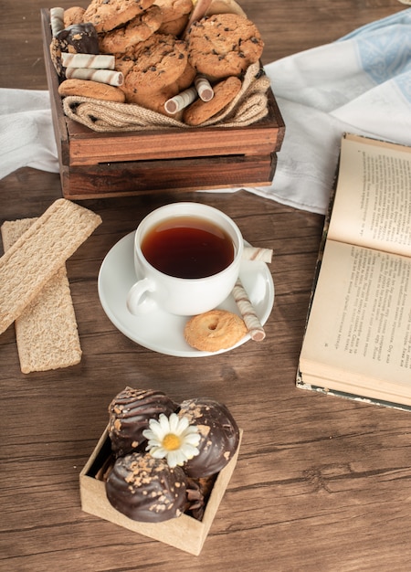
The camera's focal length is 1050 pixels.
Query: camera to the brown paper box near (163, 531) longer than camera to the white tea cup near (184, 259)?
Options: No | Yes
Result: No
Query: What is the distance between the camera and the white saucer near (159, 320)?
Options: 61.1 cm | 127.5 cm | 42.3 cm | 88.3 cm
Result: 88.3 cm
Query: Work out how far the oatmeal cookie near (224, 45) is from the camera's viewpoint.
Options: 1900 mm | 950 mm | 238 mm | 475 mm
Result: 950 mm
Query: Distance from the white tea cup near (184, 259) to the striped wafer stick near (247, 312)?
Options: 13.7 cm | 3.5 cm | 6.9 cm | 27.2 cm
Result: 6.9 cm
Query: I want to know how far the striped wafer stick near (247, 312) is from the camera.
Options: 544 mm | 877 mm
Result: 877 mm
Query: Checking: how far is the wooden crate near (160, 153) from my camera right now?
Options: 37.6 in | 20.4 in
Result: 37.6 in
